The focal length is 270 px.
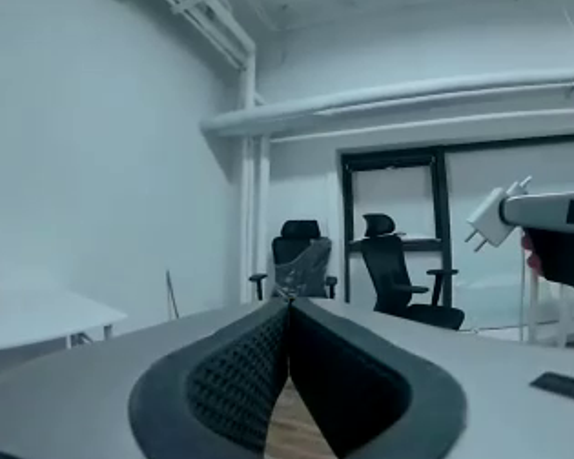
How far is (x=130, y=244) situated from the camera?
1801mm

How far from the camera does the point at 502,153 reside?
2.226 metres

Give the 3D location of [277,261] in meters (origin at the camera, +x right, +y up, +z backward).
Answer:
(-0.083, -0.295, -2.562)

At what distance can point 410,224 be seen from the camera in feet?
8.551

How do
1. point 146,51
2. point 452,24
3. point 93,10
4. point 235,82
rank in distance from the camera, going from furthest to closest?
point 235,82
point 452,24
point 146,51
point 93,10

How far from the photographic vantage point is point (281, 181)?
8.986ft

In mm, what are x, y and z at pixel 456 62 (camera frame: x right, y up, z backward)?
(1573, 1443, -1946)

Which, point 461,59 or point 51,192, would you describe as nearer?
point 51,192

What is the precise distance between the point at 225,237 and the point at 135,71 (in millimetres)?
1806

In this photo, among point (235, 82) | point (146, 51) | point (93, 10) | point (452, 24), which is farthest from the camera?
point (235, 82)

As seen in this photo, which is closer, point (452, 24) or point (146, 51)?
point (146, 51)

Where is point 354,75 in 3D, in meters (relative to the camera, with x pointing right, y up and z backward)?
(0.657, 1.444, -2.286)

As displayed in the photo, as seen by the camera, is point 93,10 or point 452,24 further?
point 452,24

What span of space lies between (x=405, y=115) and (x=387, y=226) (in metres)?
1.043

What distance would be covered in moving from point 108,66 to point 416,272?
312.6 centimetres

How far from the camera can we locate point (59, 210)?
1300 mm

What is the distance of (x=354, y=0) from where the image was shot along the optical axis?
2131 mm

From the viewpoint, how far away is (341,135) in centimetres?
247.8

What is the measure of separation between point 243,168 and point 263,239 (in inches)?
28.51

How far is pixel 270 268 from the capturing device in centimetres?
270.0

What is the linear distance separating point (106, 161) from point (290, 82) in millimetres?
1890

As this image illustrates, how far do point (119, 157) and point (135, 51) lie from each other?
0.835m

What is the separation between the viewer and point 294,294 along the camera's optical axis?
2.452 metres
